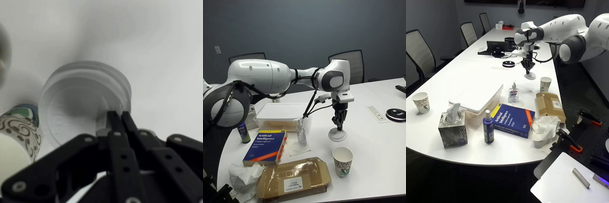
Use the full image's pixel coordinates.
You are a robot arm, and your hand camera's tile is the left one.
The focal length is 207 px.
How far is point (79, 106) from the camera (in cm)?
16.8
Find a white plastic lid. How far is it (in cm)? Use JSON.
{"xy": [77, 98], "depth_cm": 16.5}
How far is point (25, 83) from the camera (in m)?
0.301
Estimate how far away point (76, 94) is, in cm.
16.4
